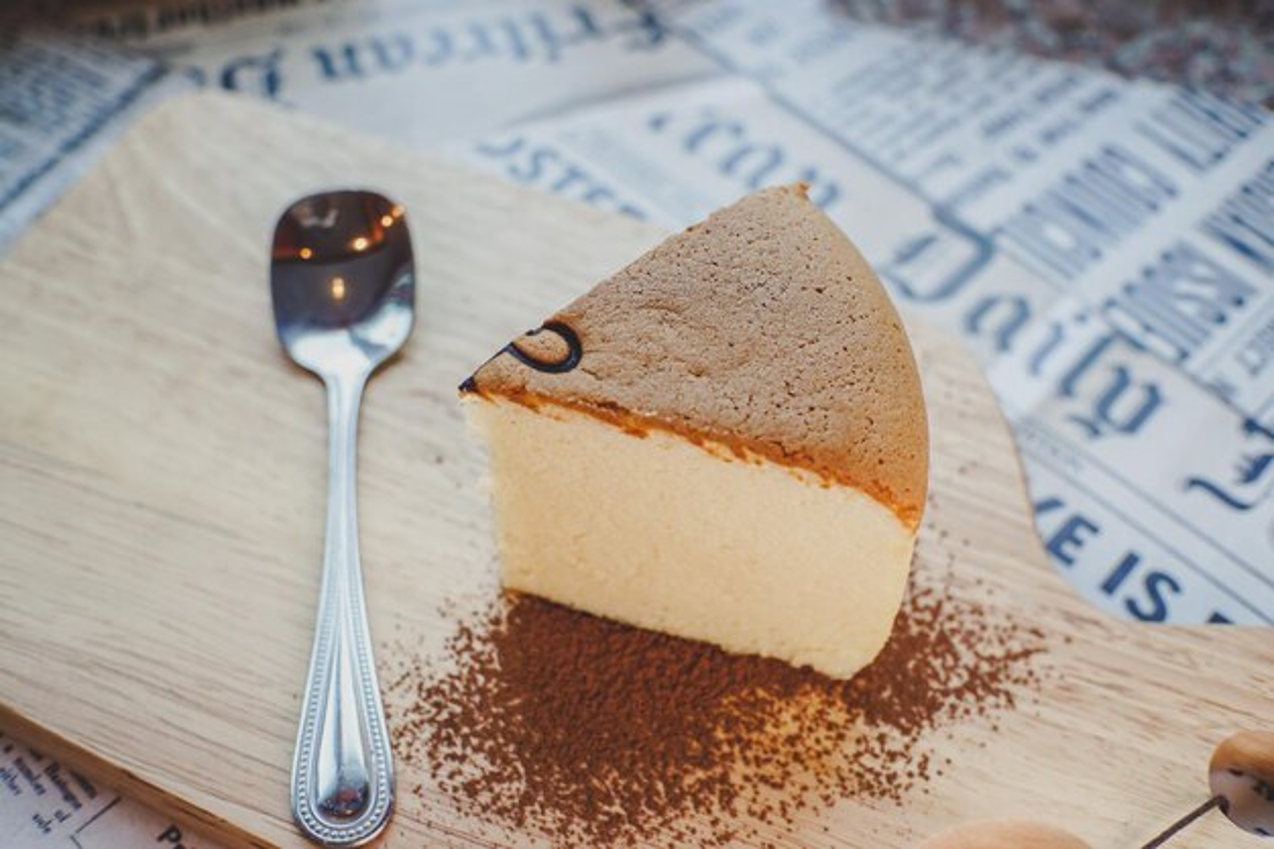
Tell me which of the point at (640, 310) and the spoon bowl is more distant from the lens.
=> spoon bowl
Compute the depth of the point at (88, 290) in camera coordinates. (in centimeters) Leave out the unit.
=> 43.1
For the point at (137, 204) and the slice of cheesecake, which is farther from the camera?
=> point at (137, 204)
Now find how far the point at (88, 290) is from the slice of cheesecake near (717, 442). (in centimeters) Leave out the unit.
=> 16.9
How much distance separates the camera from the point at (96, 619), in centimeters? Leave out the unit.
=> 37.2
